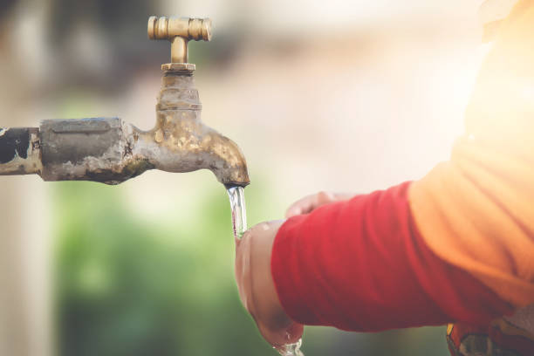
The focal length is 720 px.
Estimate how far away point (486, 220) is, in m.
0.281
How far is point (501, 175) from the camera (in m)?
0.278
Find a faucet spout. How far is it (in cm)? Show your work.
Position in the image: (189, 136)
Endpoints: (158, 96), (242, 186)
Apparent size = √((242 − 158)² + (186 − 96)²) = 123 px
True size ≈ 6.6 cm
Depth = focal length × true size ÷ apparent size = 720 × 6.6 ÷ 123 = 38.6 cm
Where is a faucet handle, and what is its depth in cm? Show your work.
Position in the image: (179, 37)
Endpoints: (148, 30), (208, 40)
Apparent size = √((208 − 148)² + (40 − 30)²) = 61 px
True size ≈ 3.2 cm
Depth = focal length × true size ÷ apparent size = 720 × 3.2 ÷ 61 = 37.8 cm
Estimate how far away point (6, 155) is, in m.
0.357
